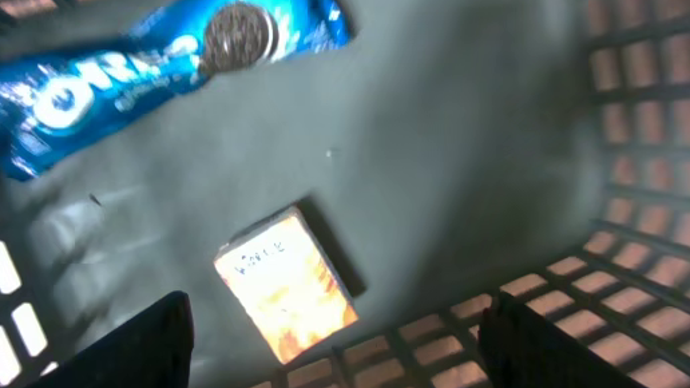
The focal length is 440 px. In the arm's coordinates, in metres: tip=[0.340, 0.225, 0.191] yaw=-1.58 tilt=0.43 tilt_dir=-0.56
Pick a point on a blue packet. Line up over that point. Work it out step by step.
Blue packet: pixel (42, 103)
Going straight down, the gripper lands at: (265, 193)
Gap right in the image ≈ -0.108 m
Gap up in the image ≈ 0.050 m
Image right, in the arm's axes = (cos(yaw), sin(yaw)) = (cos(-1.58), sin(-1.58)) = (-0.009, -1.000)
Image up, in the arm's axes = (-sin(yaw), cos(yaw)) = (1.000, -0.009)
Move = gap right × image right + gap up × image up = -0.108 × (-0.009, -1.000) + 0.050 × (1.000, -0.009) = (0.051, 0.108) m
Target = tip + move = (0.340, 0.225) + (0.051, 0.108) = (0.391, 0.333) m
Length of the move = √(0.051² + 0.108²) = 0.119 m
Already lined up (within 0.02 m)? 0.119 ≥ 0.02, so no
